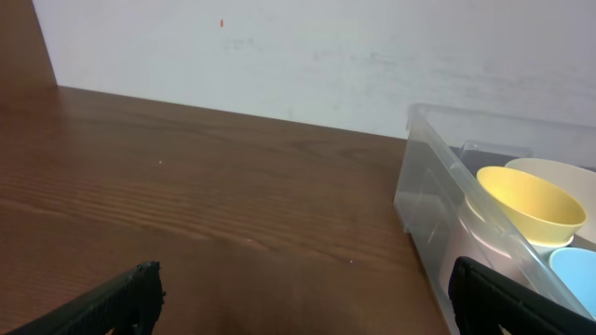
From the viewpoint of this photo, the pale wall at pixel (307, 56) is 21.9 in away.
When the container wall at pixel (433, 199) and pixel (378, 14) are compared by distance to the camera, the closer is the container wall at pixel (433, 199).
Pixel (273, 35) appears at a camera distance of 21.3 in.
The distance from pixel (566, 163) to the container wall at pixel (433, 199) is 9.3 in.
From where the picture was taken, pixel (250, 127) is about 22.6 in away.
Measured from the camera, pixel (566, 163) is 15.1 in away.
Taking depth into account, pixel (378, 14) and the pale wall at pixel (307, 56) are 5.5 in apart.
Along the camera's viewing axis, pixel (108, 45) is 22.8 in out.
